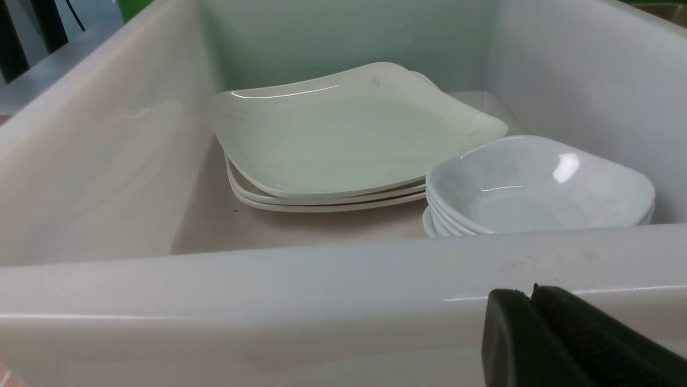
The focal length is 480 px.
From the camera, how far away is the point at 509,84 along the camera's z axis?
1.793 feet

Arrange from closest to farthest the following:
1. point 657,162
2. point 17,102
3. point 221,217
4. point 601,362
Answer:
1. point 601,362
2. point 657,162
3. point 221,217
4. point 17,102

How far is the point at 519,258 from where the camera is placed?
0.459 feet

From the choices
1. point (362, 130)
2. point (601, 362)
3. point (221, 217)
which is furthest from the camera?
point (362, 130)

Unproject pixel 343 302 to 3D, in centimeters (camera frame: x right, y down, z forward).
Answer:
(-0.1, 2.8, 13.1)

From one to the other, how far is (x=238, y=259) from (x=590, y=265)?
0.10m

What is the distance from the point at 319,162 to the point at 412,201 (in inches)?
3.94

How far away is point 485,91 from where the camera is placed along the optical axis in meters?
0.60

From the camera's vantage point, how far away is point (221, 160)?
0.47 meters

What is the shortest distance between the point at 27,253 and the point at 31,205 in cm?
2.3

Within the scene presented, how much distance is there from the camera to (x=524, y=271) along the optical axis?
0.445ft

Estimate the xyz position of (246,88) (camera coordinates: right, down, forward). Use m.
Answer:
(-0.121, -0.136, 0.592)

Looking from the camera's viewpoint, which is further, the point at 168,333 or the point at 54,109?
the point at 54,109

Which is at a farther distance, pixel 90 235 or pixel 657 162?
pixel 657 162

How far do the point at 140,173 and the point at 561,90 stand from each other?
36.3 cm

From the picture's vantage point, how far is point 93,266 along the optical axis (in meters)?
0.14

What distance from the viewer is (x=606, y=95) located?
37.7cm

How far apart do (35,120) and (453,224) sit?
0.23 m

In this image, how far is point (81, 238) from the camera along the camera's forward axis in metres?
0.26

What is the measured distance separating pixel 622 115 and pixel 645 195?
0.09 m

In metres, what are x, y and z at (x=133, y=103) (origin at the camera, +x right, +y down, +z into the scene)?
(-0.149, -0.067, 0.342)

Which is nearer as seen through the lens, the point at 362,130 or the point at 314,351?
the point at 314,351

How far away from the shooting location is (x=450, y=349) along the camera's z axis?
0.447 ft
